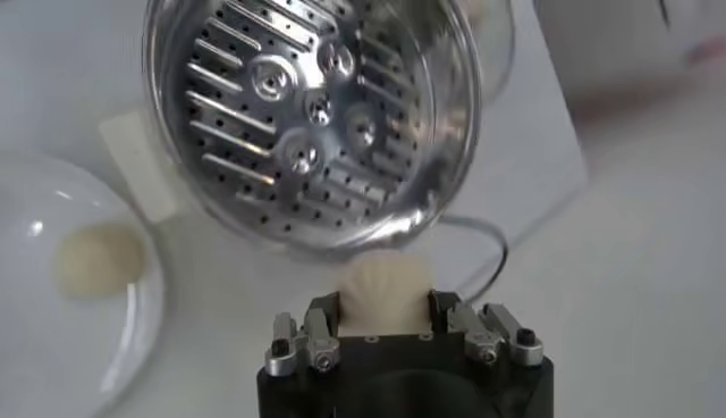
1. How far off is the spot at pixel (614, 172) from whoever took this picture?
73.8 cm.
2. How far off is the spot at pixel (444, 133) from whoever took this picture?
40.2 cm.
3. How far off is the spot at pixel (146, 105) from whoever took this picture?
26.5 cm.
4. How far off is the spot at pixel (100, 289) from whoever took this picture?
42.3 cm.
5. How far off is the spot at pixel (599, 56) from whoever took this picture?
97.3 cm.
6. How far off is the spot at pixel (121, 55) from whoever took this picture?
42.7 cm.
